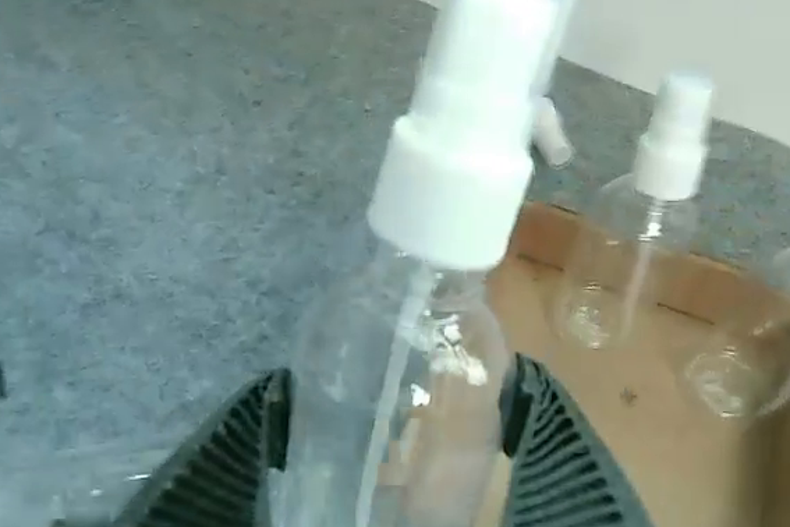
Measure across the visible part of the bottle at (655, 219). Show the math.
Real size ≈ 3.9 cm
Edge pixels: (603, 188), (690, 240)
Size in pixels = √((690 − 603)² + (240 − 188)²) = 101 px
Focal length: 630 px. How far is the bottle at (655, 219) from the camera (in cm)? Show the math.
Depth = focal length × real size / size in pixels = 630 × 3.9 / 101 = 24.3 cm
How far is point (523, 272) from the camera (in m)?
0.331
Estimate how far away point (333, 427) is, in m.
0.124
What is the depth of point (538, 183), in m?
0.368
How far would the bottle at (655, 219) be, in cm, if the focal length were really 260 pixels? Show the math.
Depth = focal length × real size / size in pixels = 260 × 3.9 / 101 = 10.0 cm
